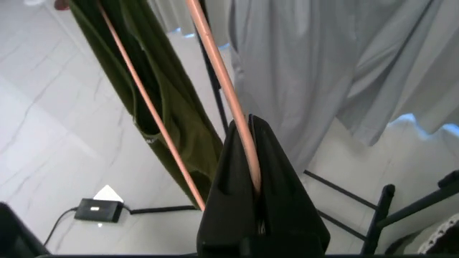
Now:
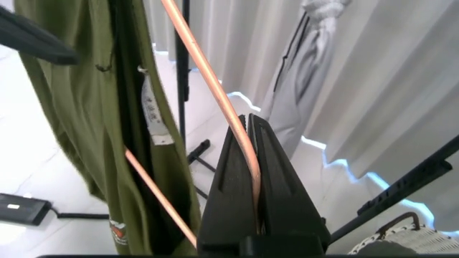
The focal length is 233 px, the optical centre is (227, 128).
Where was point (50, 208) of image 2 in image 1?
[123, 206]
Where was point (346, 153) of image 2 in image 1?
[412, 106]
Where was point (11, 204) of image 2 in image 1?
[93, 207]
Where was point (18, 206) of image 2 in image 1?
[98, 208]
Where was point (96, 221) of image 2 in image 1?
[163, 214]
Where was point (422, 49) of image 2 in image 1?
out of view
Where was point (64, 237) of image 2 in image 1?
[139, 231]
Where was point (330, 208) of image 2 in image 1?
[399, 173]
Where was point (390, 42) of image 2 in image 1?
out of view
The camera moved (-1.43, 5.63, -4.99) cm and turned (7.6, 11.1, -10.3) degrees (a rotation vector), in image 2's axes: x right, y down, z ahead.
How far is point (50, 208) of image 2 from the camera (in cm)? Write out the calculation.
Match in image 1: (123, 206)
Lens distortion: small
With the camera's turn undone = (123, 206) rotated by (-7.6, -11.1, 10.3) degrees = (37, 226)
Disparity in y = 226 - 208 = 18 px
Pixels from centre = 226 - 128 = 98 px
Depth = (focal length * move down - pixels from centre * move ahead) / disparity = (233 * 5.63 - 98 * (-4.99)) / 18 = (1311.79 - (-489.02)) / 18 = 1800.81 / 18 = 100.0 cm
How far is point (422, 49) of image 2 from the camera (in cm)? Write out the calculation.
Match in image 1: out of view, so can't triangulate
Depth ≈ 85.9 cm
